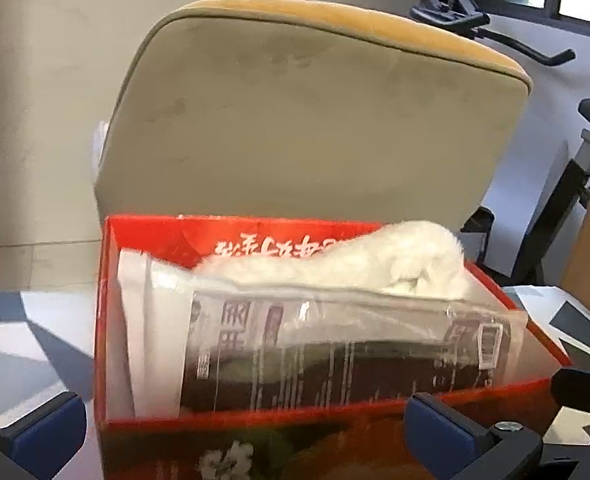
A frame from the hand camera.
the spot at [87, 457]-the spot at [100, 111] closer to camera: the spot at [87, 457]
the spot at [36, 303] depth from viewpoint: 468 mm
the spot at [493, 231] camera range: 1252 mm
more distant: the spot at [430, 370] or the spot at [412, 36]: the spot at [412, 36]
